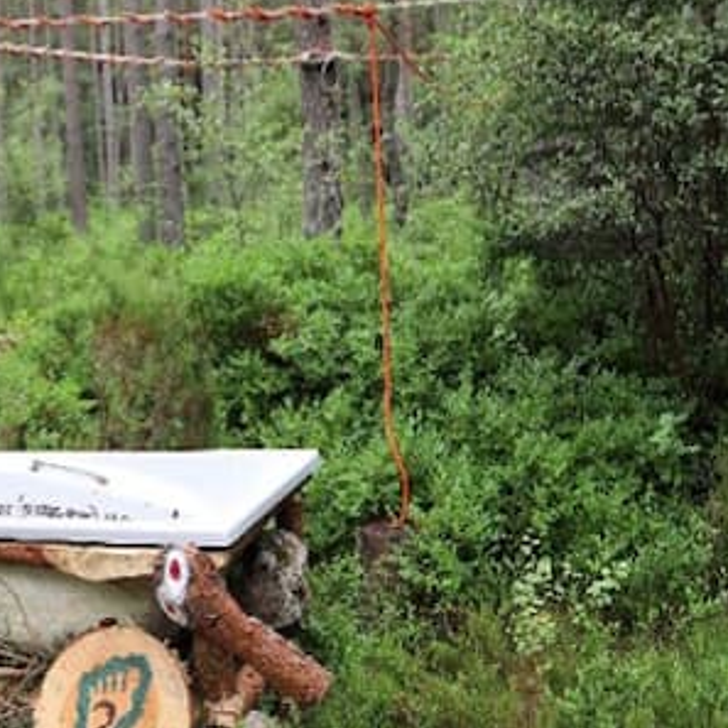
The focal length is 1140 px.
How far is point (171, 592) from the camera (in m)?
3.037
